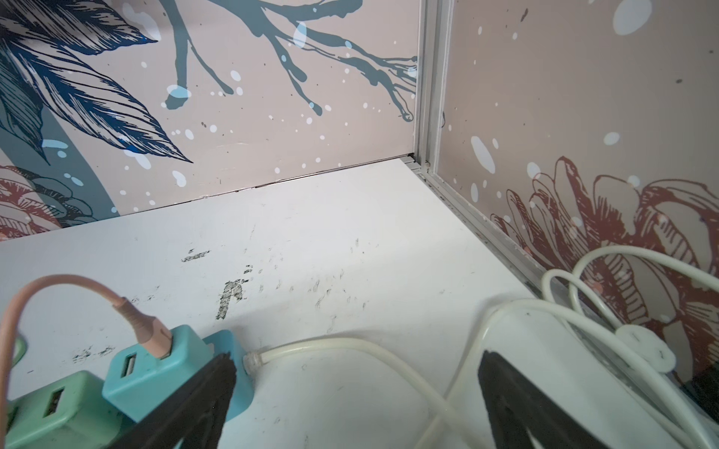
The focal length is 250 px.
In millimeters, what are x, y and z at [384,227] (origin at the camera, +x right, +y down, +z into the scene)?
(35, 7, 330)

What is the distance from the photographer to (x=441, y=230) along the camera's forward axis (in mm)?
316

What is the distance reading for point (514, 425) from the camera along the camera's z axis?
81 millimetres

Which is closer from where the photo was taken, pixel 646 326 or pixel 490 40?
pixel 646 326

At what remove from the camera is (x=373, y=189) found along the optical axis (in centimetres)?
40.3

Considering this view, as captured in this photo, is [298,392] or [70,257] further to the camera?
[70,257]

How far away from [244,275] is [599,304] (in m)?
0.367

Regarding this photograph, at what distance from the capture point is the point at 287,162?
479 millimetres

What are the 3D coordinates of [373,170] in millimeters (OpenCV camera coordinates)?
(29, -87, 454)

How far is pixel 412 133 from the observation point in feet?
1.672

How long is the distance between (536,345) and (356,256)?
0.179 metres

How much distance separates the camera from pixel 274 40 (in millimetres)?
381

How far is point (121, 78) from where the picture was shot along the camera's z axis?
1.180 ft

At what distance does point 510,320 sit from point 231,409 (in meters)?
0.228

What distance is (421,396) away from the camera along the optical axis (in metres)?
0.182

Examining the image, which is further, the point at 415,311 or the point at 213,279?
the point at 213,279

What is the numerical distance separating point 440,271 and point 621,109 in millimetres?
195

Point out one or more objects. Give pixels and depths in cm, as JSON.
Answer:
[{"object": "teal charger", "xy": [155, 362], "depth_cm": 13.6}]
